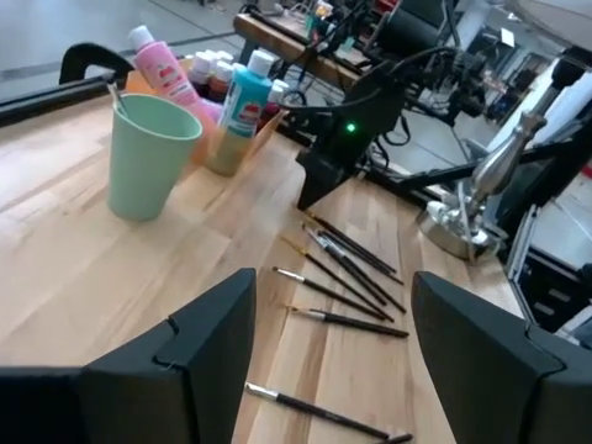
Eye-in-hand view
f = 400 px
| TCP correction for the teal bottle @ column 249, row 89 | left by 72 mm / up by 45 mm |
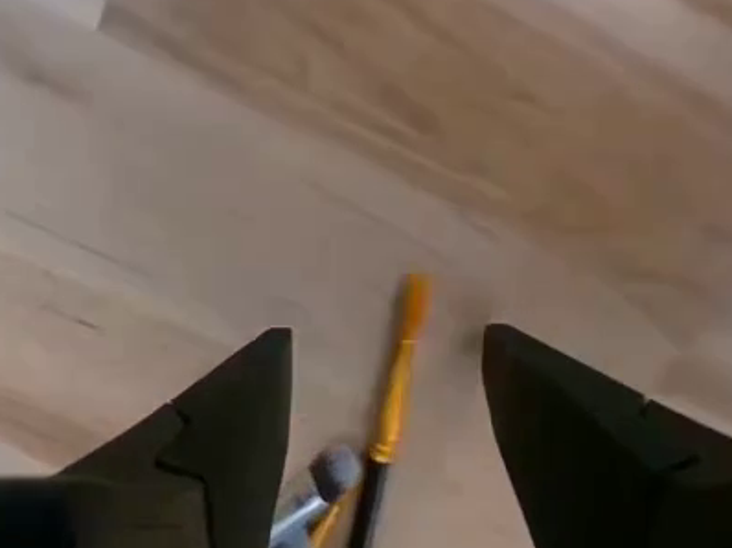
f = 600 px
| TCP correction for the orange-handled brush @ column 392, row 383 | left by 1 mm / down by 11 mm |
